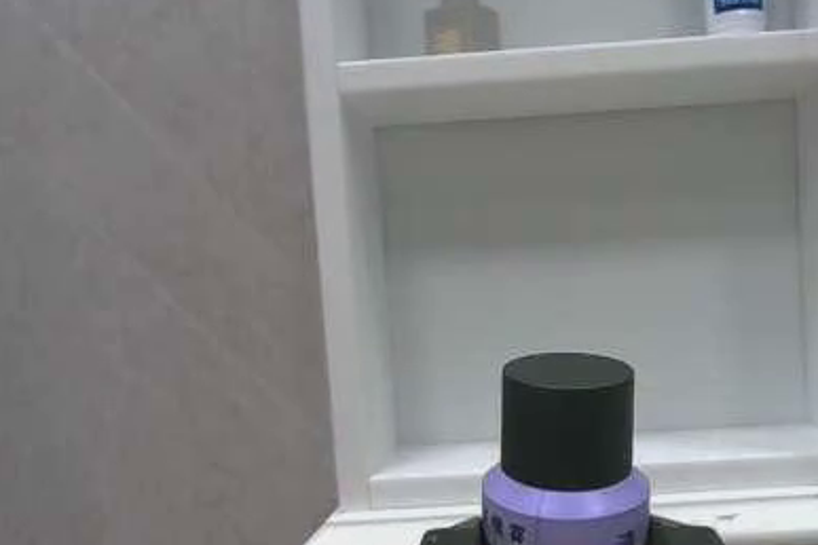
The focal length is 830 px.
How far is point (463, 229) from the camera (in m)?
0.538
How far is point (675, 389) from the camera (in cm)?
54.2
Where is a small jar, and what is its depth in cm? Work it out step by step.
Pixel: (461, 26)
Opposite edges: (423, 24), (499, 24)
Apparent span = 499 − 423 = 76 px
Real span ≈ 4.4 cm
Depth = focal length × real span ÷ apparent span = 830 × 4.4 ÷ 76 = 48.1 cm
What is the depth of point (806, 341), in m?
0.529
